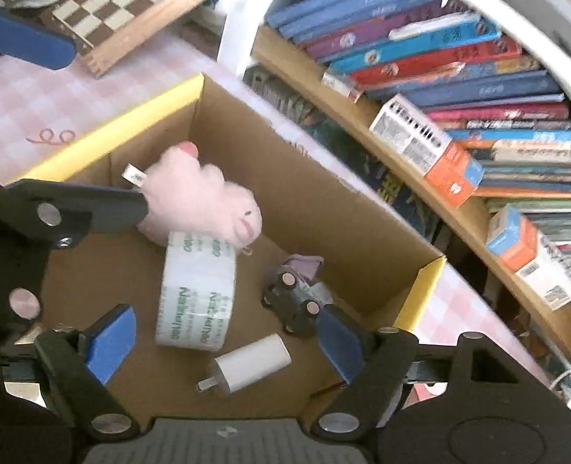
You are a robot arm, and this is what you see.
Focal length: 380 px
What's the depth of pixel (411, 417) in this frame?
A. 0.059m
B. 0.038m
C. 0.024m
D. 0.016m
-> A.
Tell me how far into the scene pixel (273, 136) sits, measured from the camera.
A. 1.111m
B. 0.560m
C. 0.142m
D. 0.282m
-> D.
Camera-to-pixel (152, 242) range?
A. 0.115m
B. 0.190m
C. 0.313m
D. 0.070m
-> C.
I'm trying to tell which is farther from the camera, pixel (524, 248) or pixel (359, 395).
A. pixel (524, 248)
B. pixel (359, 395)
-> A.
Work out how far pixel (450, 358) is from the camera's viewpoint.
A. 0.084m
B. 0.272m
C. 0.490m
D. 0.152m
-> A.
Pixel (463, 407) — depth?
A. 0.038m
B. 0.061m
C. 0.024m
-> B.
